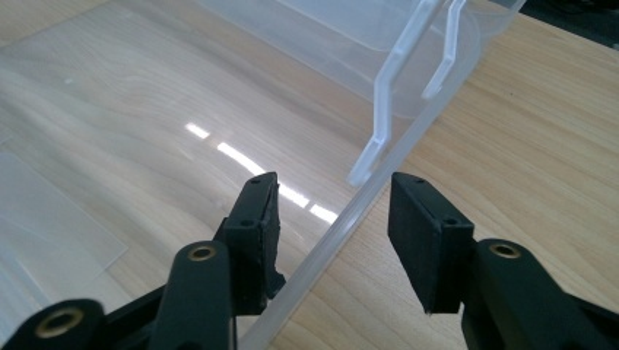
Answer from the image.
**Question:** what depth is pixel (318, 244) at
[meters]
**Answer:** The depth is 0.186 meters.

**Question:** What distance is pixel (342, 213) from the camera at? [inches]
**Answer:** Pixel (342, 213) sits about 7.8 inches away.

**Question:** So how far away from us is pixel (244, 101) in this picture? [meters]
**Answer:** The camera is 0.245 meters from pixel (244, 101).

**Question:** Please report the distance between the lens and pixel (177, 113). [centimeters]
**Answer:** Roughly 23.5 centimeters from the viewpoint.

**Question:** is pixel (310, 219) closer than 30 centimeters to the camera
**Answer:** Yes.

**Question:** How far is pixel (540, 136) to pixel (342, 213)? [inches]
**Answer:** They're about 6.7 inches apart.

